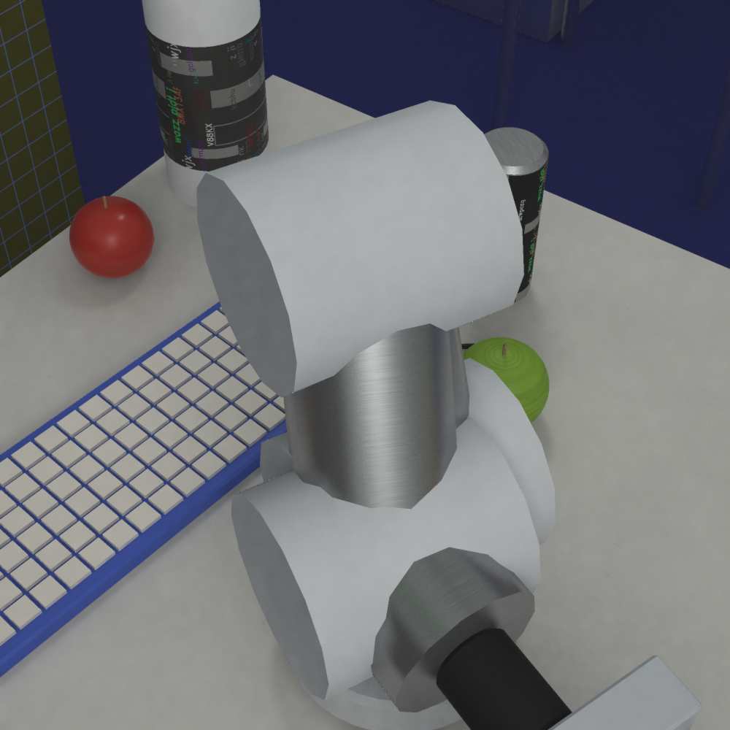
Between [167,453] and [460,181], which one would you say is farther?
[167,453]

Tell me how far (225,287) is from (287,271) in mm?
86

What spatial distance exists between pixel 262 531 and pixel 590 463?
329 millimetres

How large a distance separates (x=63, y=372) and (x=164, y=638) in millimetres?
239

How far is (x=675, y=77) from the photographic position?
7.800 ft

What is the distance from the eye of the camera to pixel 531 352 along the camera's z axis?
82.6 cm

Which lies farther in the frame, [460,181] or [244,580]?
[244,580]

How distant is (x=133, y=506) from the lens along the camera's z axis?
788 millimetres

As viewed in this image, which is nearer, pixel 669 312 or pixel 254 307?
pixel 254 307

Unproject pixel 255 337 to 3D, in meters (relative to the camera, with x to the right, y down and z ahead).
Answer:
(-0.051, -0.013, 0.575)

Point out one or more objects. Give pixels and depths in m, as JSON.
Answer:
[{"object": "keyboard", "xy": [125, 475], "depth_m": 0.803}]

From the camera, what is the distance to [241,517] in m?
0.608

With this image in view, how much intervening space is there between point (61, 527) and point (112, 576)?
0.049 metres

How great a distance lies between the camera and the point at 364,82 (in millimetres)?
2364

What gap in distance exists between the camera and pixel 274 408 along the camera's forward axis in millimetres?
843

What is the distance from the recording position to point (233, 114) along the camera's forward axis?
0.951m

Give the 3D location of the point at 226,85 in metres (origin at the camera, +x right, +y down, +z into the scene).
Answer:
(-0.105, -0.213, 0.930)

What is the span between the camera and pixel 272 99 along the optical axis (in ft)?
3.677
